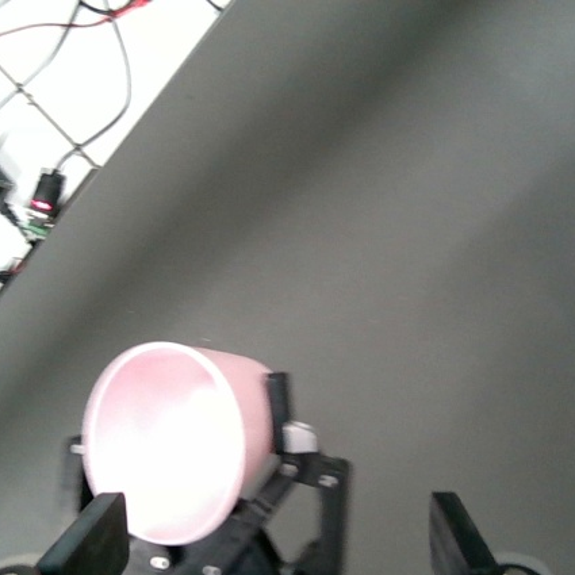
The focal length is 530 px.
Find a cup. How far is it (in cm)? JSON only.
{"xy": [171, 440], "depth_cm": 25.4}
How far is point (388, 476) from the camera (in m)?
0.64
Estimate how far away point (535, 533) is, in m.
0.61
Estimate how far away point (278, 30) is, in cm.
57.8
